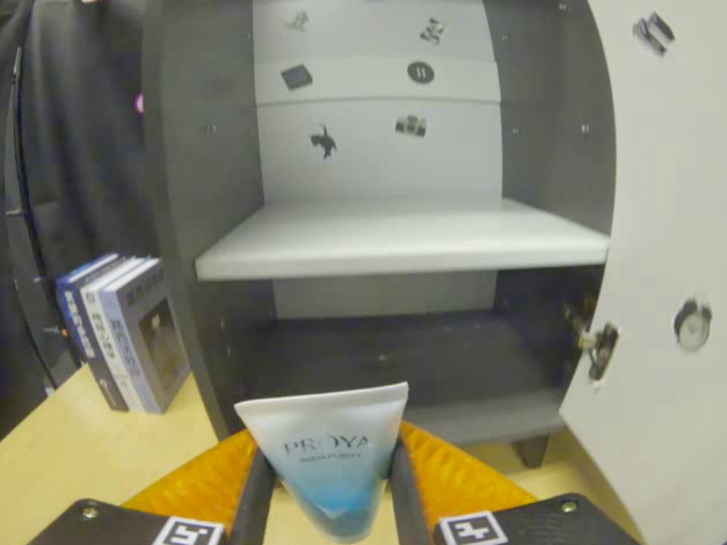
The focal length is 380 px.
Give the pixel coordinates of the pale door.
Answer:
(724,196)

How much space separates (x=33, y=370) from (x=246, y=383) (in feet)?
2.248

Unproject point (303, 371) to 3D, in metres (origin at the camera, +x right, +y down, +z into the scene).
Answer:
(-0.070, 0.135, 0.434)

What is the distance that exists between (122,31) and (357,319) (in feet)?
2.622

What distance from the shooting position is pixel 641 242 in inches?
9.00

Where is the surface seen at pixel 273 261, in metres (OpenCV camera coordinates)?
(-0.064, -0.009, 0.265)

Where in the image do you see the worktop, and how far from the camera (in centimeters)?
(92, 440), 42.8 centimeters

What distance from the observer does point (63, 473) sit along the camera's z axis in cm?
34.3

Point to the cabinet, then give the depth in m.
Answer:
[382,138], 0.498 m

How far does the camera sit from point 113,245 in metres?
0.661

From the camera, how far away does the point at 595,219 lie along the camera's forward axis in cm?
30.2

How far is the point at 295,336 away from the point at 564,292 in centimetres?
35.1

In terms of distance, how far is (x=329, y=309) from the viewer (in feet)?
1.851

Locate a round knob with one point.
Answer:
(691,322)

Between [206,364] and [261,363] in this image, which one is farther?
[261,363]

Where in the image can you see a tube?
(329, 457)

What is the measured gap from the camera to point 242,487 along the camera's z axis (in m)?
0.089

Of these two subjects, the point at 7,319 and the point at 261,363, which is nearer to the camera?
the point at 261,363

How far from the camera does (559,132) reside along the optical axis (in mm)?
345

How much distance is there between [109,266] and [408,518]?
0.591 metres

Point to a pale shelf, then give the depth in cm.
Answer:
(399, 240), 29.3 cm

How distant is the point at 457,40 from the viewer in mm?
449

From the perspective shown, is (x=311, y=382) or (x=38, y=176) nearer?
(x=311, y=382)
